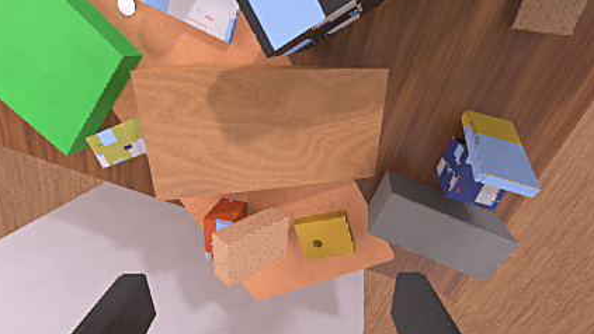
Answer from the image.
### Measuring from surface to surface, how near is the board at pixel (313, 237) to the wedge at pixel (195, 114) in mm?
About 44mm

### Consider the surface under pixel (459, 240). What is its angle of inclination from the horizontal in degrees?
About 0°

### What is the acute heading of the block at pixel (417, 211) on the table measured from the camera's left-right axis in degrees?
About 20°

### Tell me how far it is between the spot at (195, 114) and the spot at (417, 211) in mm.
About 212mm

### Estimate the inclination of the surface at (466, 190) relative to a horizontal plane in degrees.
About 0°

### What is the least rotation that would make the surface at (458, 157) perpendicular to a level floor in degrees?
About 1°

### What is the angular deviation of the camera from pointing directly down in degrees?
About 24°

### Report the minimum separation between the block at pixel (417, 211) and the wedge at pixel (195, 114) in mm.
About 9mm

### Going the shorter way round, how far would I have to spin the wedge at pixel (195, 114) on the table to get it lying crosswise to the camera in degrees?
About 1°

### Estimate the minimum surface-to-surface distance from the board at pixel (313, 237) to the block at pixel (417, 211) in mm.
About 25mm

